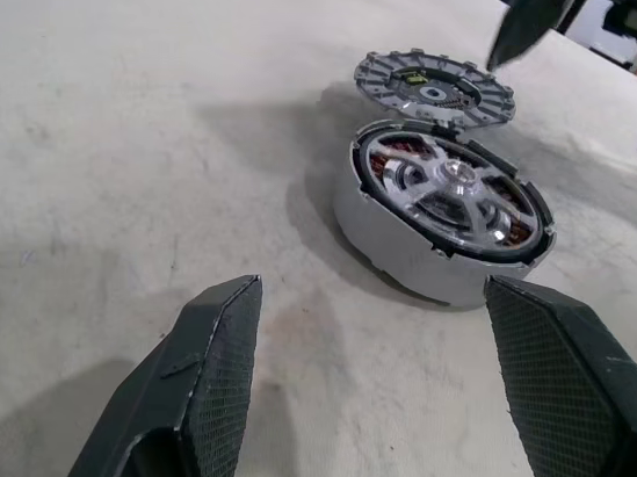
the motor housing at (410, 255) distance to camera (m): 0.144
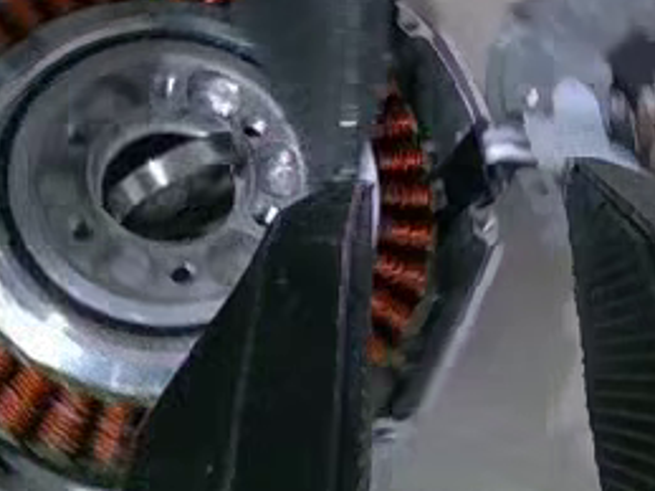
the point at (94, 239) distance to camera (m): 0.138
